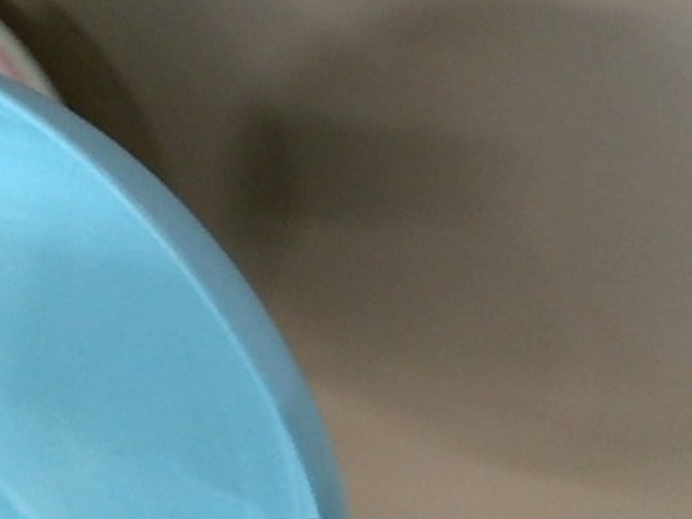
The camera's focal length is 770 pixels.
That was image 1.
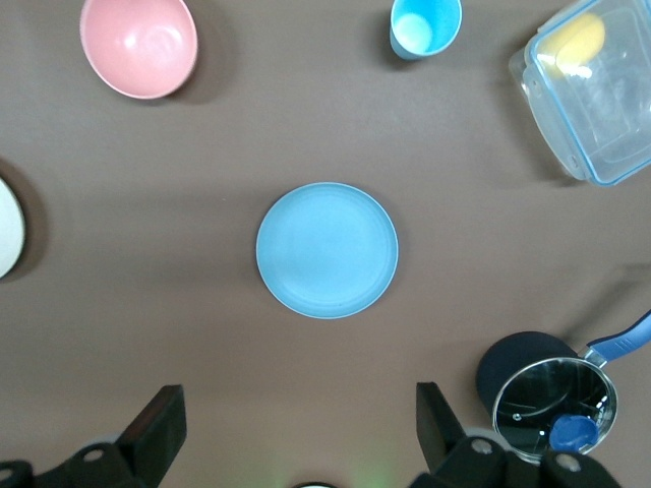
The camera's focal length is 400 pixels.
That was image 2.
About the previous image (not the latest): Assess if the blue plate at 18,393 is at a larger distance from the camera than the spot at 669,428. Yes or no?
No

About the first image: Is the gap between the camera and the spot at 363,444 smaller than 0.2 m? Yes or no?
No

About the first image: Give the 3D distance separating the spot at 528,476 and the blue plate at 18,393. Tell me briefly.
About 0.236 m.

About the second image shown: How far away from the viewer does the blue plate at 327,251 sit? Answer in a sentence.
It's about 0.575 m away.

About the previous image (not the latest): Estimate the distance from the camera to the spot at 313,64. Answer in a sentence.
The spot at 313,64 sits about 0.292 m away.

